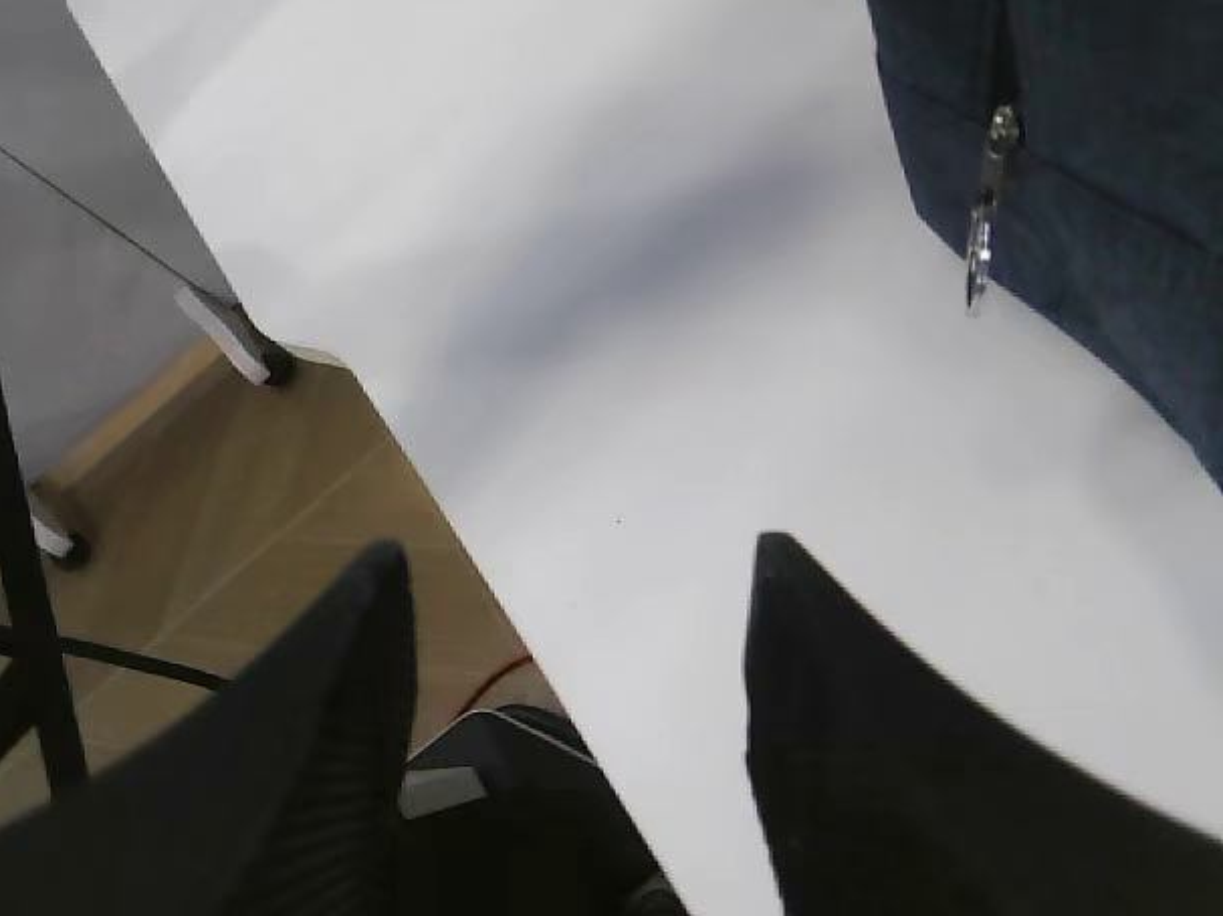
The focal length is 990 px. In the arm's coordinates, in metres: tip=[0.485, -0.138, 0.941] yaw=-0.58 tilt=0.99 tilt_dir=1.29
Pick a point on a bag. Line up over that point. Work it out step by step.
Bag: pixel (1090, 132)
Spot straight below the gripper: (832, 778)
Offset right in the picture ≈ 0.083 m
Offset up in the picture ≈ 0.098 m
Picture right, in the arm's axes = (cos(yaw), sin(yaw)) = (cos(-0.58), sin(-0.58)) = (0.836, -0.548)
Picture up, in the arm's axes = (-sin(yaw), cos(yaw)) = (0.548, 0.836)
Move = offset right × picture right + offset up × picture up = 0.083 × (0.836, -0.548) + 0.098 × (0.548, 0.836) = (0.123, 0.036) m
Target = tip + move = (0.485, -0.138) + (0.123, 0.036) = (0.608, -0.102) m
Distance to move = √(0.123² + 0.036²) = 0.128 m
Lined up before the move (within 0.02 m)? 0.128 ≥ 0.02, so no
